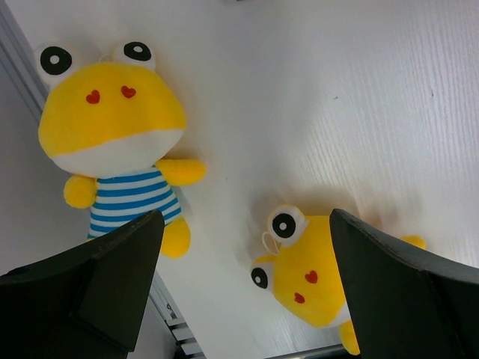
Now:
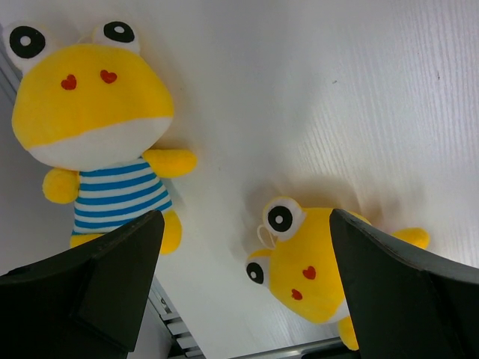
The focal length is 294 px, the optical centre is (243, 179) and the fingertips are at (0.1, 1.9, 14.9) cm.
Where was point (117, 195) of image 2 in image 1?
[131, 201]
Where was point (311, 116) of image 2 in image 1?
[314, 129]
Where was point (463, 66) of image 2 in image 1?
[455, 84]
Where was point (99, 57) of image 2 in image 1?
[120, 74]
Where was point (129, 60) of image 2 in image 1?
[146, 76]
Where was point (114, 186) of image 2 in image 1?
[128, 193]
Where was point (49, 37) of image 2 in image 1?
[75, 56]
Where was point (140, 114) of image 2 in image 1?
[155, 125]
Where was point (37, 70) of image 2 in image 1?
[64, 86]
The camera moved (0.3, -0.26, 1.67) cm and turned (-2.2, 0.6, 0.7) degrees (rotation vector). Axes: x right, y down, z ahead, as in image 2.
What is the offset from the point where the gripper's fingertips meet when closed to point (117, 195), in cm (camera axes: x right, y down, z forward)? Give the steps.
Same point in image 1: (131, 201)
Lens distortion: small
With the camera's turn undone = (131, 201) rotated by (2.2, -0.6, -0.7) degrees = (128, 191)
Disparity in x = 128 − 117 = 11 px
Pixels from centre = 128 − 243 = -115 px
Depth = (focal length × move right − pixels from centre × move ahead) / disparity = (294 × 0.3 − (-115) × 1.67) / 11 = (88.2 − (-192.05)) / 11 = 280.25 / 11 = 25.5 cm
Right of the camera = (x − centre x) × depth / focal length = (117 − 243) × 25.5 / 294 = -10.9 cm
Down from the camera = (y − centre y) × depth / focal length = (195 − 179) × 25.5 / 294 = 1.4 cm
From the fingertips = (right, down, depth) − fingertips = (-10.9, 1.4, 25.5) − (0.1, 1.9, 14.9) = (-11.0, -0.5, 10.6) cm
Between the fingers? no
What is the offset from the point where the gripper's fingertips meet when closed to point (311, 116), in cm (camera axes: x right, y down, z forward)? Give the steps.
Same point in image 1: (314, 129)
Lens distortion: small
With the camera's turn undone = (314, 129) rotated by (2.2, -0.6, -0.7) degrees = (311, 117)
Disparity in y = 117 − 116 = 1 px, too small to triangulate
Depth by eye ≈ 27.1 cm
Right of the camera = (x − centre x) × depth / focal length = (311 − 243) × 27.1 / 294 = 6.3 cm
Down from the camera = (y − centre y) × depth / focal length = (116 − 179) × 27.1 / 294 = -5.8 cm
From the fingertips = (right, down, depth) − fingertips = (6.3, -5.8, 27.1) − (0.1, 1.9, 14.9) = (6.2, -7.7, 12.2) cm
Between the fingers? no
